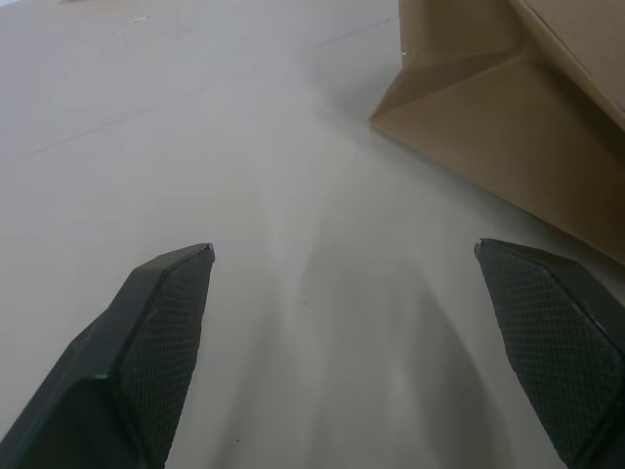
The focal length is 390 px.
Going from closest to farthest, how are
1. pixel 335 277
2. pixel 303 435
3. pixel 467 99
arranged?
pixel 303 435
pixel 335 277
pixel 467 99

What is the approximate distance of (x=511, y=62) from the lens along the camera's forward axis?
0.180 m

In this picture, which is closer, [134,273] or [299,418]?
[134,273]

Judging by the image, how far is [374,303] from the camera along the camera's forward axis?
0.416ft

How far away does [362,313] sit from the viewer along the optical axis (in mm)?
125

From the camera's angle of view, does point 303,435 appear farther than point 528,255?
Yes

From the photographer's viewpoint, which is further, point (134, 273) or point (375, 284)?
point (375, 284)

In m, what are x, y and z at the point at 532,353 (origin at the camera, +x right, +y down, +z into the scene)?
(0.043, 0.024, 0.076)

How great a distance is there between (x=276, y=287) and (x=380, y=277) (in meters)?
0.036

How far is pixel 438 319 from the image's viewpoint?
120 mm

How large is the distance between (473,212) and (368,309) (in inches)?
2.14

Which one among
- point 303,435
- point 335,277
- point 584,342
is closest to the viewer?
point 584,342

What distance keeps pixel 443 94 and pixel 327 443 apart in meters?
0.154

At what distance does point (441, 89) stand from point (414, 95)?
0.046 feet

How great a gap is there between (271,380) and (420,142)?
11.4 centimetres

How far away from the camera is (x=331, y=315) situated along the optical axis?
0.127 m

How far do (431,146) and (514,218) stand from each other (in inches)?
1.87

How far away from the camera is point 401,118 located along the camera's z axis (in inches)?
6.96

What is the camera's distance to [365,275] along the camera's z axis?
0.134m

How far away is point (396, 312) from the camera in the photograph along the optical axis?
0.124m

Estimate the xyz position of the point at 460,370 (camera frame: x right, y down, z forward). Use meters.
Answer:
(0.041, 0.039, 0.109)

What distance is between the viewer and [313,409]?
0.109m

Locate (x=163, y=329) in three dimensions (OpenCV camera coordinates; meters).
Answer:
(-0.027, 0.017, 0.068)
